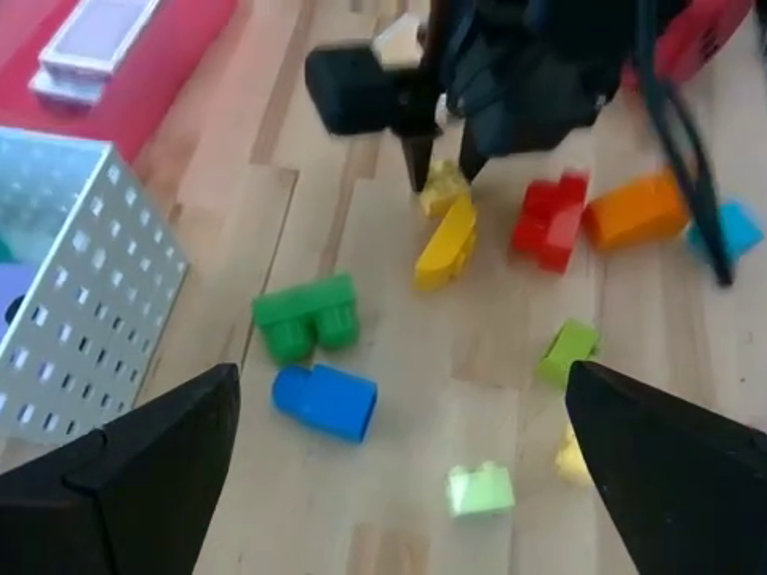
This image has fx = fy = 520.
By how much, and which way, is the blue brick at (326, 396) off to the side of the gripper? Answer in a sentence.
It comes to 1.2 inches left.
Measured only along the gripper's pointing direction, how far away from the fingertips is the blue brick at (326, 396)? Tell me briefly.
6.2 inches or so.
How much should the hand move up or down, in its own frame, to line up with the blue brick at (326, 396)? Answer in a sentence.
Move the gripper 3.9 inches down.
